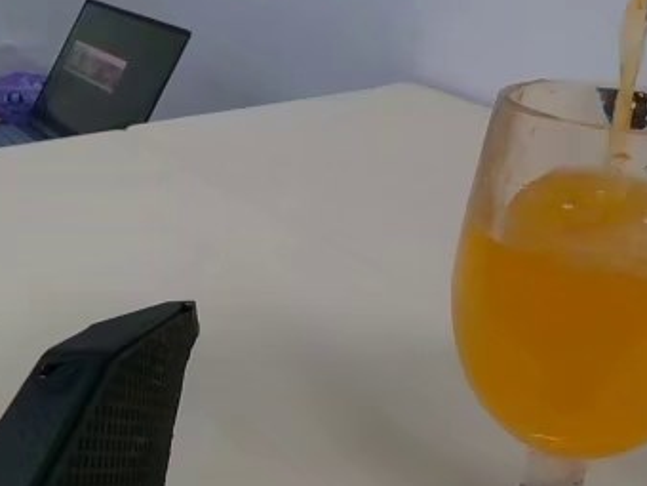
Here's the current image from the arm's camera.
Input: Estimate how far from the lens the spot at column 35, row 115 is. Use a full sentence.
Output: The spot at column 35, row 115 sits 43.3 inches from the camera.
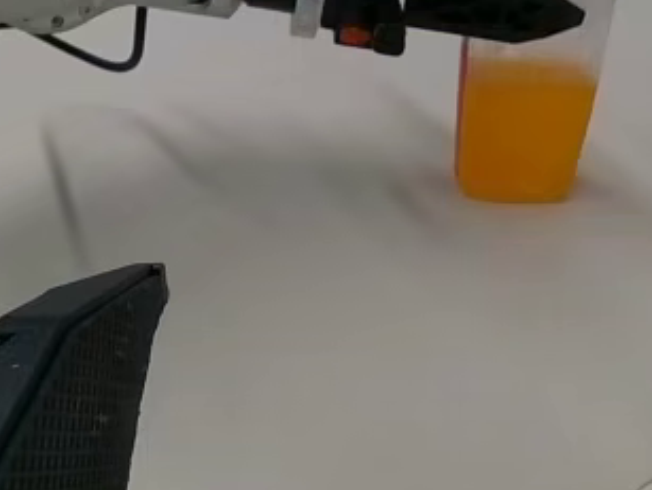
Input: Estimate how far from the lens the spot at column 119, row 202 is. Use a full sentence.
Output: The spot at column 119, row 202 sits 14.6 inches from the camera.
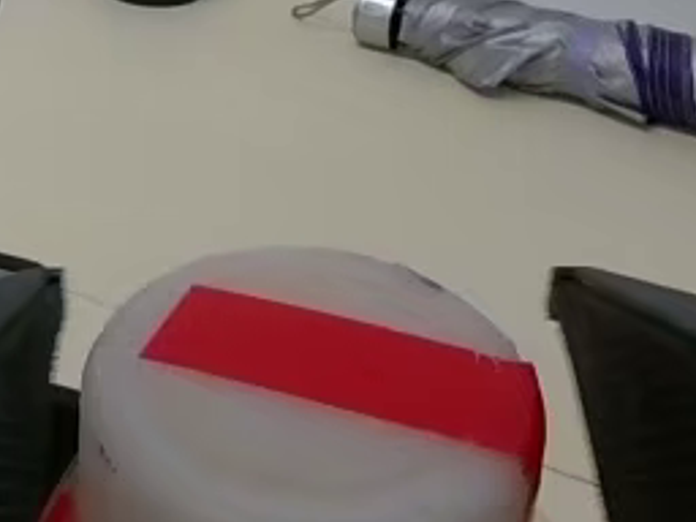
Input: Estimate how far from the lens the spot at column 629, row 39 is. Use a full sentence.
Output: The spot at column 629, row 39 sits 22.9 inches from the camera.
